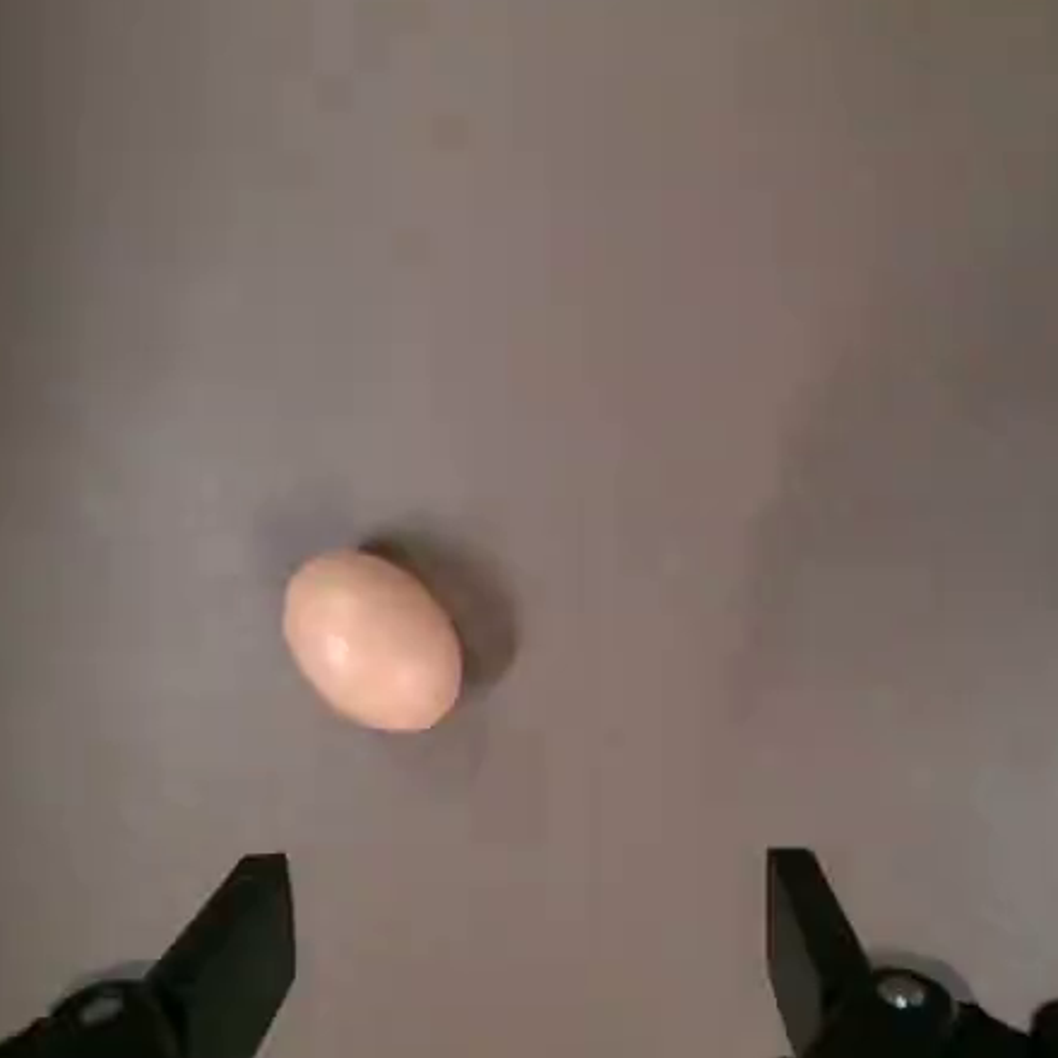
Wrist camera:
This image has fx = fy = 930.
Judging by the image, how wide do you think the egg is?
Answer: 58 mm
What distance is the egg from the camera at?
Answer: 256 mm
